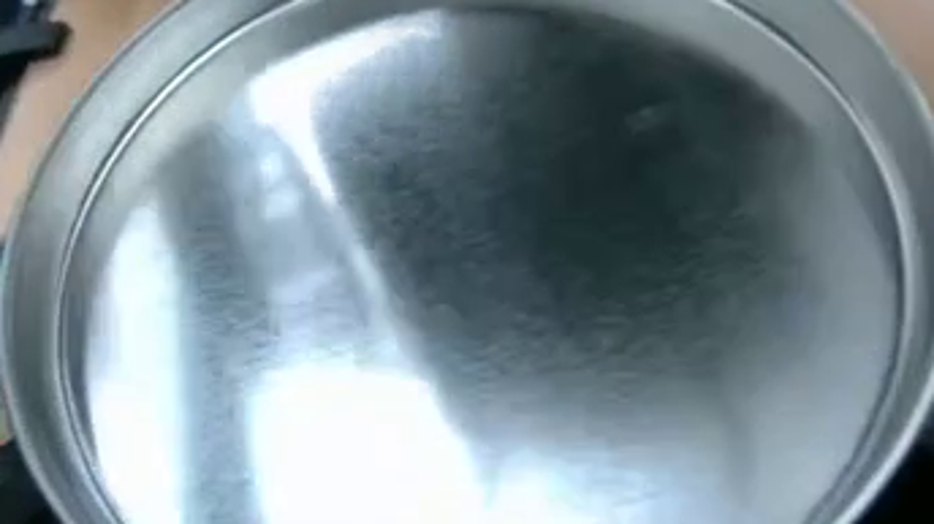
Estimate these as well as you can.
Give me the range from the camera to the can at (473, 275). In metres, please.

0.098 meters

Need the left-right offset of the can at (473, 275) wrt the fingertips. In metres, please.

left 0.004 meters

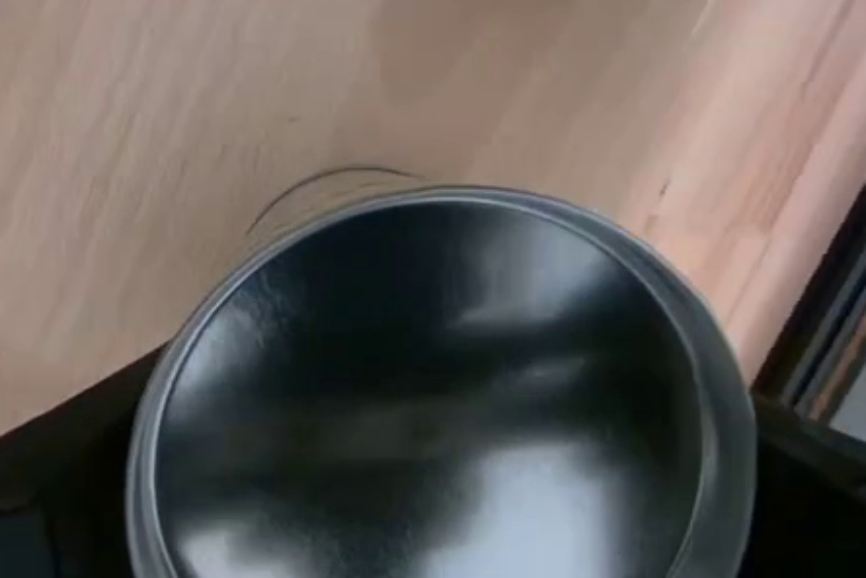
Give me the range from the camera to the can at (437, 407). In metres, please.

0.078 meters

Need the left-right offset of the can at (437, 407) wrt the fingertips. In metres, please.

right 0.001 meters

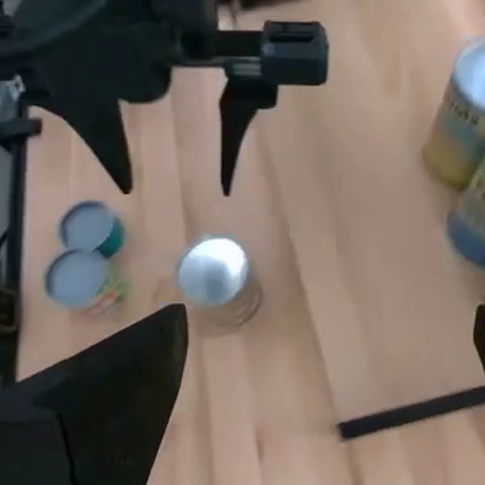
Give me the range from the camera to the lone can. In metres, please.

0.394 meters

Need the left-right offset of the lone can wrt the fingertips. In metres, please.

left 0.081 meters

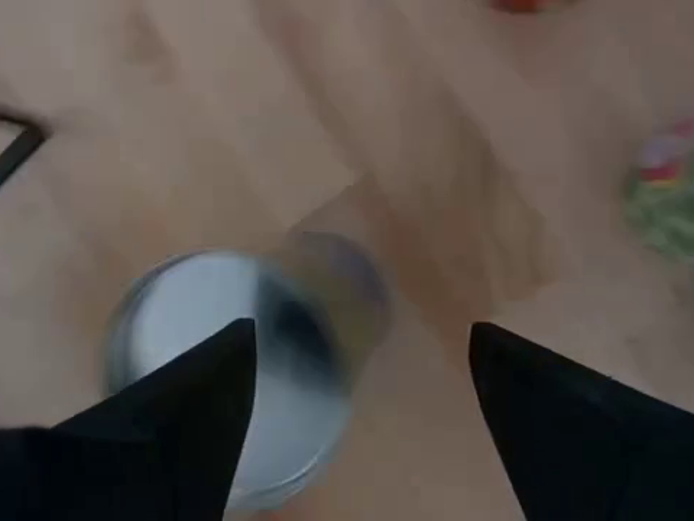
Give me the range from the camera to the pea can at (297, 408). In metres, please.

0.116 meters

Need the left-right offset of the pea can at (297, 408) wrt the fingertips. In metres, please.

left 0.019 meters

